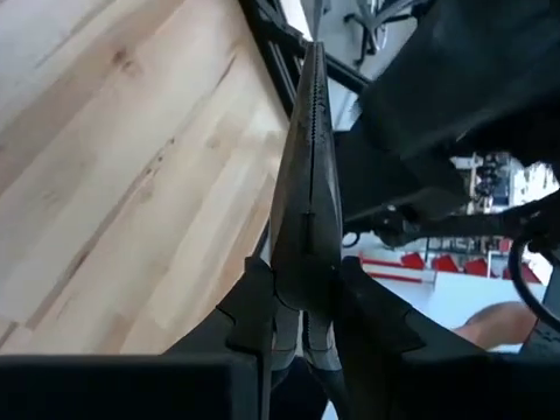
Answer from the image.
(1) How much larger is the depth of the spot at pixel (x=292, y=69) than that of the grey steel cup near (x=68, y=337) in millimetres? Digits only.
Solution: Grey steel cup not found.
